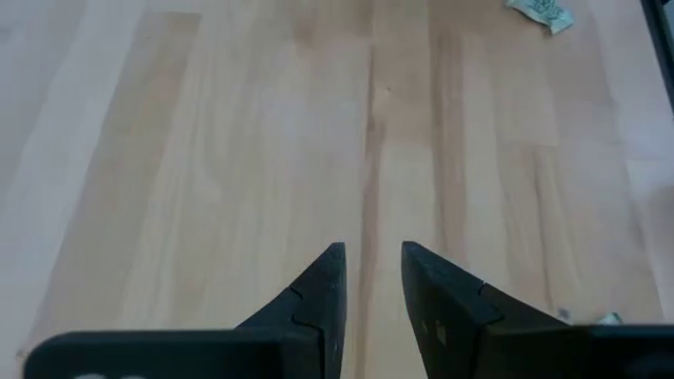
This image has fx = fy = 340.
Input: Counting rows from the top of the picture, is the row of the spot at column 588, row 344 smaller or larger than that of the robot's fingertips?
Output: Larger.
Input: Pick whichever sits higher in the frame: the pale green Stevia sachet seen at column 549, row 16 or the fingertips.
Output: The pale green Stevia sachet seen at column 549, row 16.
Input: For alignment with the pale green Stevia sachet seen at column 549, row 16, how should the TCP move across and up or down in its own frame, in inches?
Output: 6.5 in to the right; 3.9 in up.
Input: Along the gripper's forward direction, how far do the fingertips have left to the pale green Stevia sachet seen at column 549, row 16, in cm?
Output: 22.0 cm.
